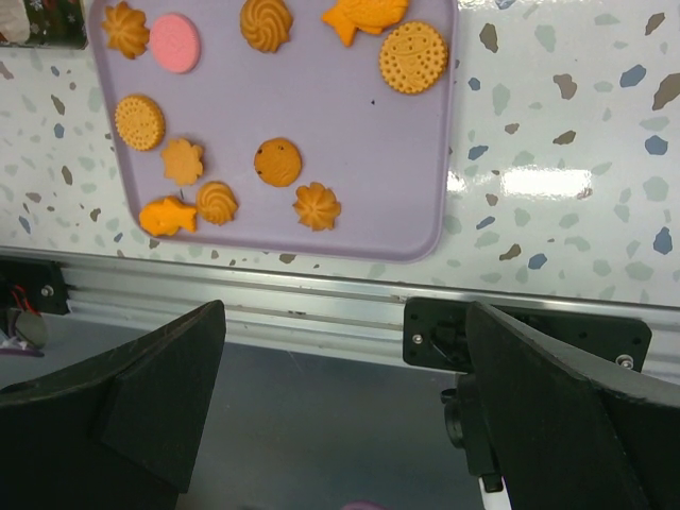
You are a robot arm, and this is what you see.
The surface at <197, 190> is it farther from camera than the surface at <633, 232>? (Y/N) Y.
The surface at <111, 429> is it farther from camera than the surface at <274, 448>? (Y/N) N.
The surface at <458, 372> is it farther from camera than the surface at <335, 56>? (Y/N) Y.
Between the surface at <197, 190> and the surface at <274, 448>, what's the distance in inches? 12.7 inches.
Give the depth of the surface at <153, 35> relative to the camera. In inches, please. 13.5 inches.
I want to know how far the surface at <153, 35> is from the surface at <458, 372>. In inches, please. 15.6 inches.
